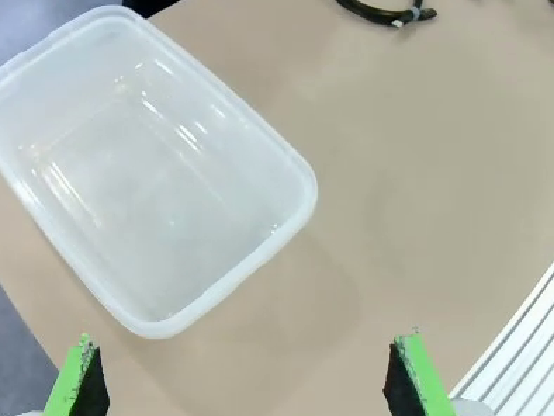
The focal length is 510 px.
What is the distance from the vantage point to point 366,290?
52.5 cm

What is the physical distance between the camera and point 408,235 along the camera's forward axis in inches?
21.91

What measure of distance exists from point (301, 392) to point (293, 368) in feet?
0.083

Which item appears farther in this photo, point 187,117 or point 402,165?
point 402,165

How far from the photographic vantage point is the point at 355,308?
1.689ft

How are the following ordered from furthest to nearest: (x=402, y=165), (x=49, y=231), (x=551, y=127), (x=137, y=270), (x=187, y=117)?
1. (x=551, y=127)
2. (x=402, y=165)
3. (x=187, y=117)
4. (x=137, y=270)
5. (x=49, y=231)

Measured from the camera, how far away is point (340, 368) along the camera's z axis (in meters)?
0.487

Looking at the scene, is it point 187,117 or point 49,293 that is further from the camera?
point 187,117

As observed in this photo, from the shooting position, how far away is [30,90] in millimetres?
501

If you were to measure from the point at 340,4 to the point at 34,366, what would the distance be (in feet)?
4.014

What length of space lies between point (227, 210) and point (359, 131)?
192 millimetres

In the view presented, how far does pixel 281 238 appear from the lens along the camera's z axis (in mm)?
421

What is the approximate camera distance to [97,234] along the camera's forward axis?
51.6 cm

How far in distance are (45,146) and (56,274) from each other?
15.5 centimetres

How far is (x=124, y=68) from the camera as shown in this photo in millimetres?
573

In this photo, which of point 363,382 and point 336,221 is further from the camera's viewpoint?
point 336,221

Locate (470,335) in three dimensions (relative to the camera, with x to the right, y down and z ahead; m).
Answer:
(0.210, 0.135, 0.513)

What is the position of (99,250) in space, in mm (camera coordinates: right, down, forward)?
(-185, 44, 509)

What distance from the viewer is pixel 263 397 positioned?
468 millimetres

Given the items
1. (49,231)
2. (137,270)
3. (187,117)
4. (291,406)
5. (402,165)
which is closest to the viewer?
(49,231)

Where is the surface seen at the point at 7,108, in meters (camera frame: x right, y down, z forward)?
(-0.287, -0.108, 0.487)

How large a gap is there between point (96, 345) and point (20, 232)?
0.156m

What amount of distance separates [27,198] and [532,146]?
609mm
